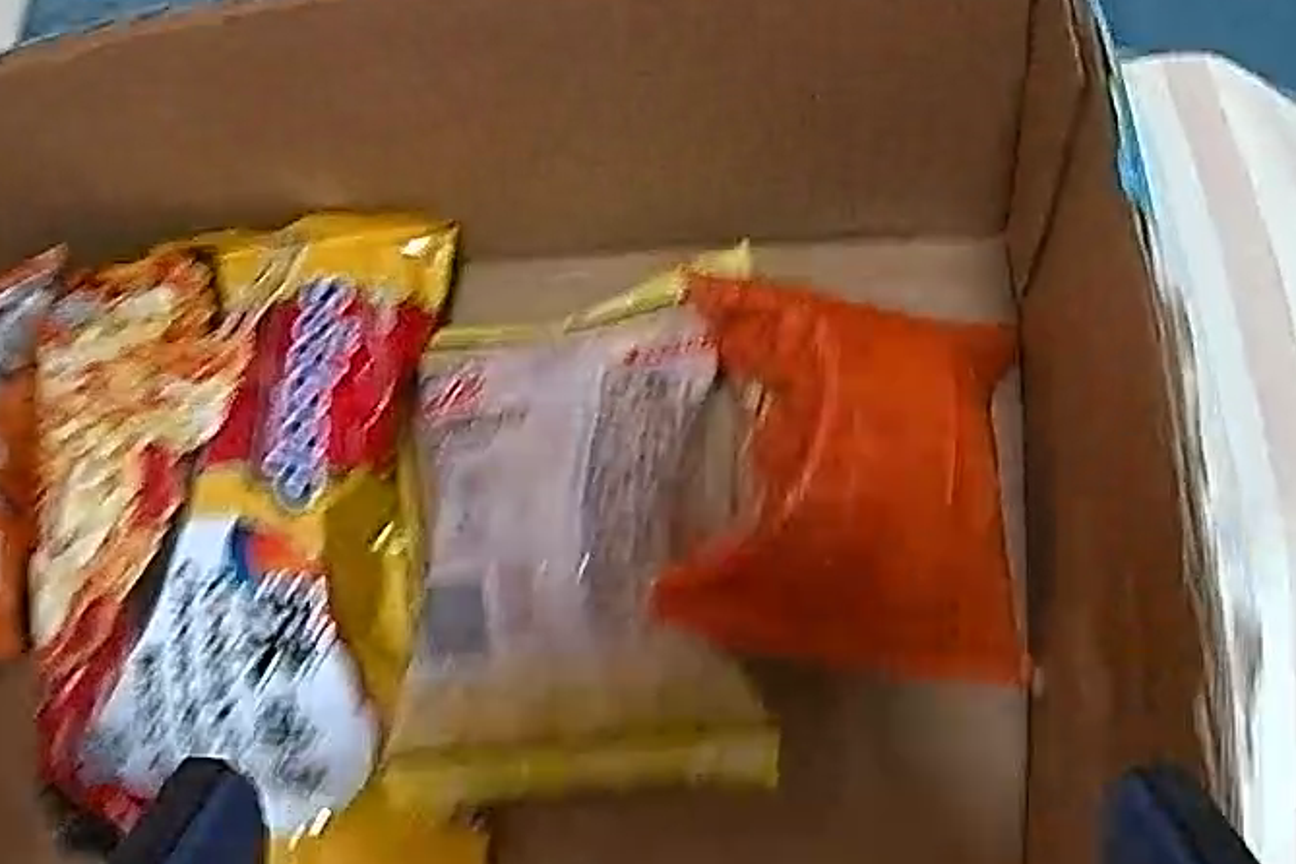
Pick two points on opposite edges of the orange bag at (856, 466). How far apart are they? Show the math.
Real size ≈ 7.5 cm
Edges: (835, 672), (874, 304)
Apparent size = sqrt((874 - 835)^2 + (672 - 304)^2) = 370 px
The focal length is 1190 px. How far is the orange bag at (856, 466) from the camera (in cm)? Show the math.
Depth = focal length * real size / apparent size = 1190 * 7.5 / 370 = 24.1 cm
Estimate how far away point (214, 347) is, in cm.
26.2
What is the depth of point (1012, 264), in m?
0.269
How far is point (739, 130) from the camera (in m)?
0.239
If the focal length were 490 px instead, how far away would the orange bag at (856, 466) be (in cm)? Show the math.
Depth = focal length * real size / apparent size = 490 * 7.5 / 370 = 9.9 cm
